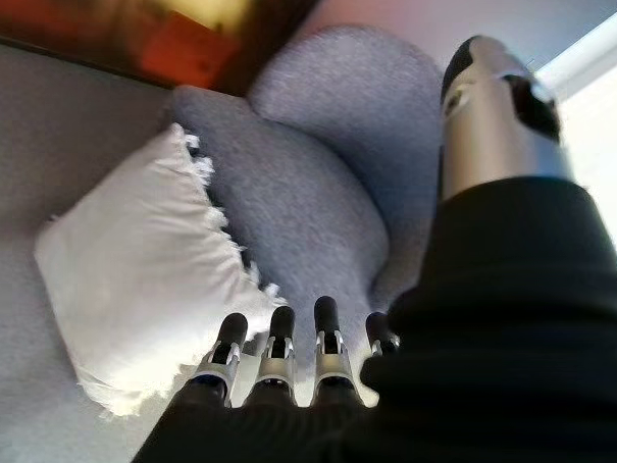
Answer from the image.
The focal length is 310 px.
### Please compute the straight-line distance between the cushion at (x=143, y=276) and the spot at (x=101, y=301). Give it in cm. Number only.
8.9

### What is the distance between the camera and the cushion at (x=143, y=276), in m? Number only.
0.474

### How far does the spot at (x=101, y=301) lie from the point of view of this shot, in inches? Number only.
19.4

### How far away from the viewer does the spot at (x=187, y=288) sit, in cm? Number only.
47.0

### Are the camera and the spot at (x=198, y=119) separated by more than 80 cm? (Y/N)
N

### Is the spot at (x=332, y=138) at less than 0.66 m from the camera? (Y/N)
N

